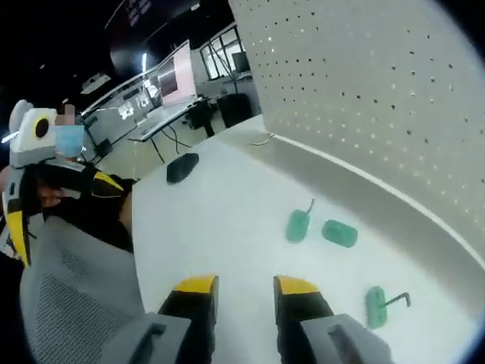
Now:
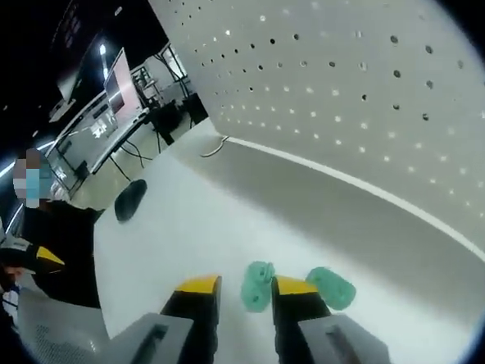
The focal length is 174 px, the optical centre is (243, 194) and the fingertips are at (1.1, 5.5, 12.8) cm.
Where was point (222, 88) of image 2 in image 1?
[277, 92]
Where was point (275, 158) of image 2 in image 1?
[317, 157]
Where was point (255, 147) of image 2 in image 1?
[298, 145]
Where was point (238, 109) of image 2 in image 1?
[289, 113]
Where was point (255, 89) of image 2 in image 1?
[305, 99]
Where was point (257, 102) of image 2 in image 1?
[306, 110]
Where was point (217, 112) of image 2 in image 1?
[270, 112]
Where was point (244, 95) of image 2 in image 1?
[295, 102]
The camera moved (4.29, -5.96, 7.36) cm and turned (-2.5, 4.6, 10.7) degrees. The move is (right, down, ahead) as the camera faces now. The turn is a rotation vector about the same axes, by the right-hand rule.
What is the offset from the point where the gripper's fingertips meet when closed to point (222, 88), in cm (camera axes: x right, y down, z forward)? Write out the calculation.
Match in image 1: (277, 92)
Lens distortion: too large to triangulate
Depth: about 21.0 cm
Right of the camera: about -3.0 cm
Down from the camera: about -14.9 cm
From the fingertips = (right, down, depth) - fingertips = (-3.0, -14.9, 21.0) - (1.1, 5.5, 12.8) = (-4.1, -20.4, 8.2) cm
If I closed now, would that point be between the fingertips? no
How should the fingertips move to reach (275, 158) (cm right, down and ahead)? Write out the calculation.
Match in image 1: (317, 157)
Lens distortion: too large to triangulate
Depth: about 23.7 cm
Right of the camera: about 4.5 cm
Down from the camera: about -5.1 cm
From the fingertips = (right, down, depth) - fingertips = (4.5, -5.1, 23.7) - (1.1, 5.5, 12.8) = (3.4, -10.6, 10.9) cm
If I closed now, would that point be between the fingertips? no
